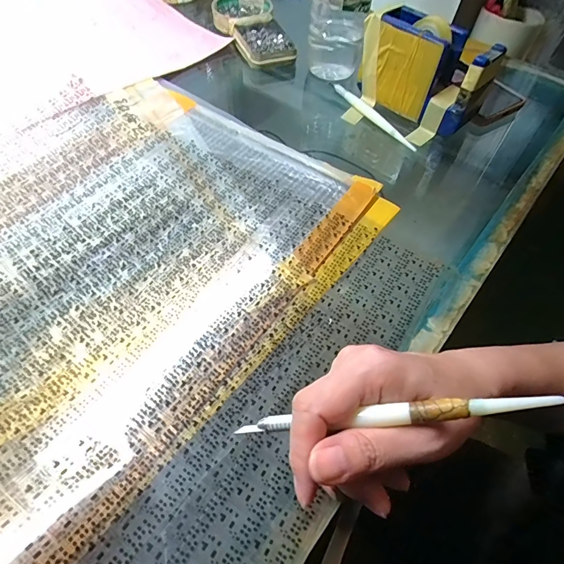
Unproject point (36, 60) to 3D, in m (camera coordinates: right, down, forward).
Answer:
(-0.268, -0.242, 0.413)

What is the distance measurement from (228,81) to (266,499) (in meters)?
0.797

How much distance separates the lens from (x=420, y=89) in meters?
0.394

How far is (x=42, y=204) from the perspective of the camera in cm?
32.1

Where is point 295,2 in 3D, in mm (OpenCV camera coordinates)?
(24, -487, 658)

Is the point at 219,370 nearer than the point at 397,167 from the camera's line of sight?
Yes

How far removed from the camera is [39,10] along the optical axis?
46.1 centimetres

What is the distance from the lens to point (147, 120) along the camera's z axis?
1.287 feet

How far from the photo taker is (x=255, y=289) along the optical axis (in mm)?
281

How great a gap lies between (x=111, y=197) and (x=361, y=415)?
275mm

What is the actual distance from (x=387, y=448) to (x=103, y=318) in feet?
0.663

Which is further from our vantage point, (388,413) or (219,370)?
(219,370)

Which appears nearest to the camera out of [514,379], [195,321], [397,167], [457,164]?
[514,379]

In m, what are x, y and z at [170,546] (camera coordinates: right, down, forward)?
(-0.055, 0.131, 0.187)

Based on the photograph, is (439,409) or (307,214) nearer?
(439,409)

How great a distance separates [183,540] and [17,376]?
0.140 m

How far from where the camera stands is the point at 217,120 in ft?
1.318

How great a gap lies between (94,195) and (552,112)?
0.581 metres

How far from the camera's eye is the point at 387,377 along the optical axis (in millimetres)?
180

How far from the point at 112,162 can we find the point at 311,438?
311mm

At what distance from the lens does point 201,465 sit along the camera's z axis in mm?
215

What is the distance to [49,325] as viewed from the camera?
258 mm

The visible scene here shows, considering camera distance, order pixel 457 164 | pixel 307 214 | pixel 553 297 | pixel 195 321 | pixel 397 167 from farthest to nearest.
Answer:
1. pixel 553 297
2. pixel 457 164
3. pixel 397 167
4. pixel 307 214
5. pixel 195 321
